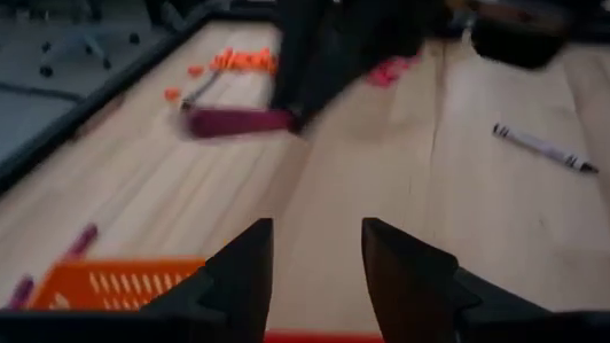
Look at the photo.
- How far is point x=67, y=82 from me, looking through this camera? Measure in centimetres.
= 227.6
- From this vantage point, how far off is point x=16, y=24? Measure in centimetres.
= 312.4
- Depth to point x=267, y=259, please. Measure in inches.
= 3.5
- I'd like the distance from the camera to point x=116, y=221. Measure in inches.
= 12.5
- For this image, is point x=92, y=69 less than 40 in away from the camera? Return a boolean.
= false
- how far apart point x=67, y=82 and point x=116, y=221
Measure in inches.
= 96.5
